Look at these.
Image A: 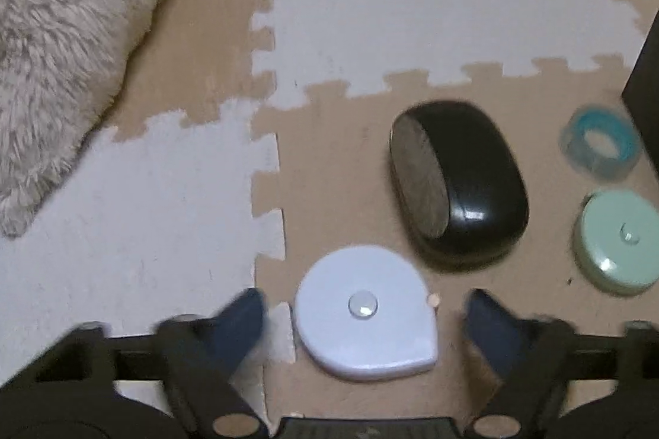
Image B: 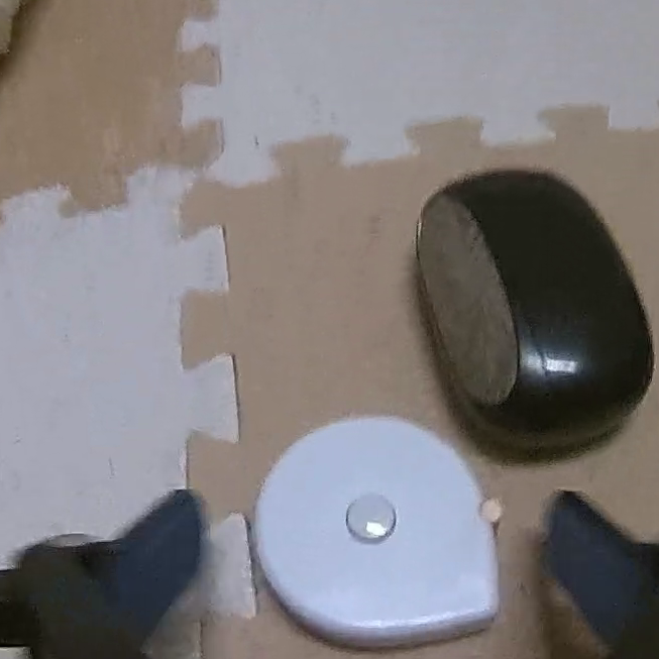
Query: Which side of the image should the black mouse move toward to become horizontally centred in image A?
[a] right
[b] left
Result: b
